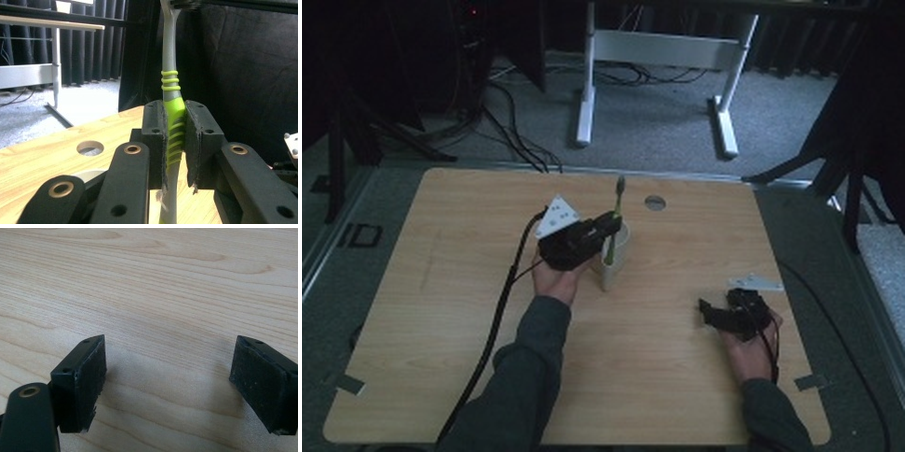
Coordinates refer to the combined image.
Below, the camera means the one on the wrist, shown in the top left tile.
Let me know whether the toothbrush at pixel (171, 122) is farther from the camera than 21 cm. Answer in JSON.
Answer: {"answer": false}
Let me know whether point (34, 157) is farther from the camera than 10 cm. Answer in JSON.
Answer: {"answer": true}
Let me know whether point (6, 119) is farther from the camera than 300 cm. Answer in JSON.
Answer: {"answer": false}
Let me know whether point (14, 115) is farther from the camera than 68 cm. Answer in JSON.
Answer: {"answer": true}
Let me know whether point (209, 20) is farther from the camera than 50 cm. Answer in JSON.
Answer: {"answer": true}
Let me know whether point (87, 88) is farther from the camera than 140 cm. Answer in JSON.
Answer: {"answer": true}
